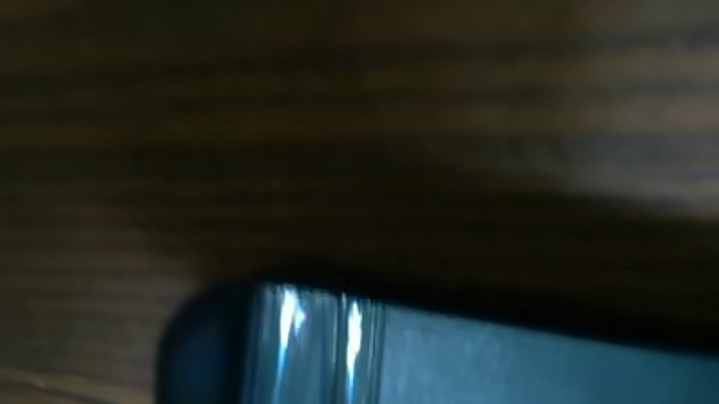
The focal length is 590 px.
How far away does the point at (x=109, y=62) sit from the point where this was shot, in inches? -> around 6.0 inches
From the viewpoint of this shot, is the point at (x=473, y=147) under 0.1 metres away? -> no
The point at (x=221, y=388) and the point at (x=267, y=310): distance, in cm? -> around 2.8 centimetres
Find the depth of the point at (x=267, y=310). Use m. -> around 0.158 metres
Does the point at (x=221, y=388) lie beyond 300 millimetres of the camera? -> no
